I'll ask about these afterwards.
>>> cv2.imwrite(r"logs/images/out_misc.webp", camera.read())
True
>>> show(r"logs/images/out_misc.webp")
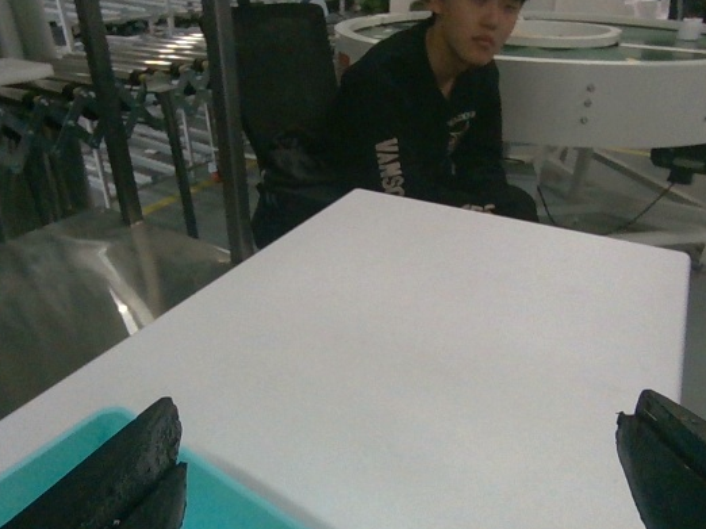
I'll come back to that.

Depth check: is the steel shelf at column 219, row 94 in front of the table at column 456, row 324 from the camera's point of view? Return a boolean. False
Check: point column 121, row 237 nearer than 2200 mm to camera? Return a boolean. True
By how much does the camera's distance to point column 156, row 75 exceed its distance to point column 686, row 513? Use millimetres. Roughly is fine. Roughly 1583 mm
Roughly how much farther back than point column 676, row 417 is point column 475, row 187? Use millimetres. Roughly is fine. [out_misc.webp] Roughly 1223 mm
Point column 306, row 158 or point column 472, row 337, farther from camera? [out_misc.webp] Point column 306, row 158
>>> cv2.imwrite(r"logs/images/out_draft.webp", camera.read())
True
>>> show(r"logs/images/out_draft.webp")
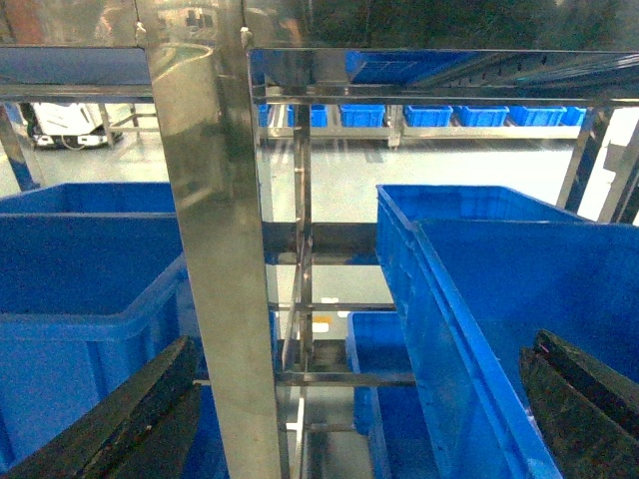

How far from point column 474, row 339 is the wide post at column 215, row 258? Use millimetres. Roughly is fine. Roughly 217 mm
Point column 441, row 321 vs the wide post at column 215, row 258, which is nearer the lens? The wide post at column 215, row 258
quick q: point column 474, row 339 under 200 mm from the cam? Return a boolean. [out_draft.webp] False
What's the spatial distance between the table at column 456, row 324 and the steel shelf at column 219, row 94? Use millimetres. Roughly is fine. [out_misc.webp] Roughly 712 mm
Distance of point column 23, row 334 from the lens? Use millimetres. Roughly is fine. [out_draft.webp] Roughly 308 mm
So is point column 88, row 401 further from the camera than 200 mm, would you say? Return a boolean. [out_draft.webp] True
